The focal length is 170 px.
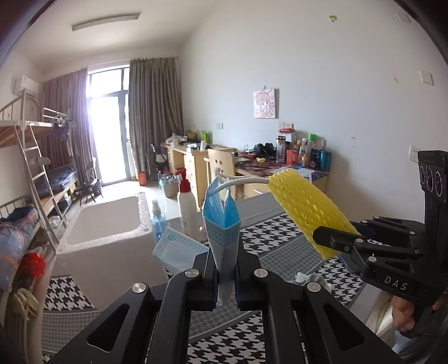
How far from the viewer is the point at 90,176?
92.05 inches

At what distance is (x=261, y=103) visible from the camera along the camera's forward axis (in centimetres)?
147.1

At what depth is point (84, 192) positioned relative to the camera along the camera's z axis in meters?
2.347

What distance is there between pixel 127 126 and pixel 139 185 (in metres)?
1.298

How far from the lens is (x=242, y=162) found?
125.1cm

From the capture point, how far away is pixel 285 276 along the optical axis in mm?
314

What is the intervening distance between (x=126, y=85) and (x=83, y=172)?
1.992 meters

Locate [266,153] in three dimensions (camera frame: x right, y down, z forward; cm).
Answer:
(33.4, -34.1, 135.8)

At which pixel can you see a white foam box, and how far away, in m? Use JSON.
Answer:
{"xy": [109, 238], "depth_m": 0.191}

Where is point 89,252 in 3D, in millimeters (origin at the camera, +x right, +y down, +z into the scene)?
(-182, 78, 170)

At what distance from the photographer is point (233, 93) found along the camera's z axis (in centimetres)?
179.4

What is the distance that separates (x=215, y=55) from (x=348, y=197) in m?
2.386

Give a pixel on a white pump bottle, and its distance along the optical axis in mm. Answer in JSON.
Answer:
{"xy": [189, 210], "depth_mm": 380}

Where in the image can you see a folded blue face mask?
[223, 224]

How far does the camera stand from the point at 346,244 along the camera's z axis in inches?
4.29

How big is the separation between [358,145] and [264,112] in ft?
3.029

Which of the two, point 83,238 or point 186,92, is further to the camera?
point 186,92

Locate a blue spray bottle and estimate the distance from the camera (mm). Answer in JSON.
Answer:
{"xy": [157, 224], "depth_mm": 394}

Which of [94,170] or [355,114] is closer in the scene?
[355,114]

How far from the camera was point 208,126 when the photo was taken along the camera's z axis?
98.55 inches

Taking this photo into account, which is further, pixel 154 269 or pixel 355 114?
pixel 355 114
